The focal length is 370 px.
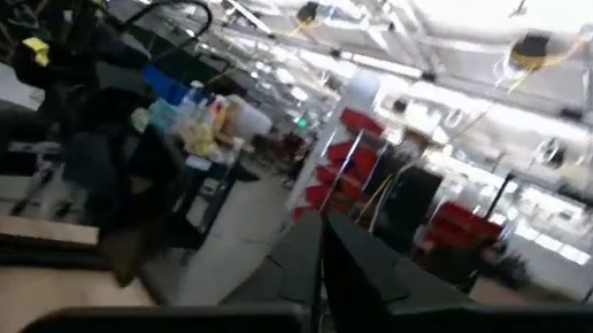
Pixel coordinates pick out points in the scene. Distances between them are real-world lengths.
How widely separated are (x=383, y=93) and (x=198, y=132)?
7.796ft

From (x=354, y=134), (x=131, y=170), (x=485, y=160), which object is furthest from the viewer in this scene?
(x=354, y=134)

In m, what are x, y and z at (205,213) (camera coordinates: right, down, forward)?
(-0.745, 0.378, 3.015)

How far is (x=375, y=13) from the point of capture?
363.9 cm

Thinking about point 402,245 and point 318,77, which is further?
point 318,77

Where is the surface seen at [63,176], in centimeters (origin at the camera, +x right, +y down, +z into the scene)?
(-23.6, 1.0, 36.9)

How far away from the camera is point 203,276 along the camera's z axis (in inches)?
106.90

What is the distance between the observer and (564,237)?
3.38 meters

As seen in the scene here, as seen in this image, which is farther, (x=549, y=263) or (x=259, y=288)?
(x=549, y=263)

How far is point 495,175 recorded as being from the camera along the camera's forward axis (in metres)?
3.68

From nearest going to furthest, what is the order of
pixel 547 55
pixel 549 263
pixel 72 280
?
pixel 72 280 < pixel 547 55 < pixel 549 263

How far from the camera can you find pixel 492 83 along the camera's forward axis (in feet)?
11.76

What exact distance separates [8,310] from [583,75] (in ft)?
12.05

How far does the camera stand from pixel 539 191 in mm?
3513

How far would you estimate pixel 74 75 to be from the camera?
1.343 feet

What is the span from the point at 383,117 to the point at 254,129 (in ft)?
5.81

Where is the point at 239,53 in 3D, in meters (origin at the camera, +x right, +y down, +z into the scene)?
(-0.755, -1.499, 4.887)

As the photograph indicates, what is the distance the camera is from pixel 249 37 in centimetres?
469.7

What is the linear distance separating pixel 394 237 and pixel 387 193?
1.123ft

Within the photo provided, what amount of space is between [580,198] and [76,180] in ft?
13.38

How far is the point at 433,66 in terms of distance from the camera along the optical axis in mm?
3889

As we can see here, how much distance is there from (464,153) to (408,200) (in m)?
1.27

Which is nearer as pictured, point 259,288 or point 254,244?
point 259,288
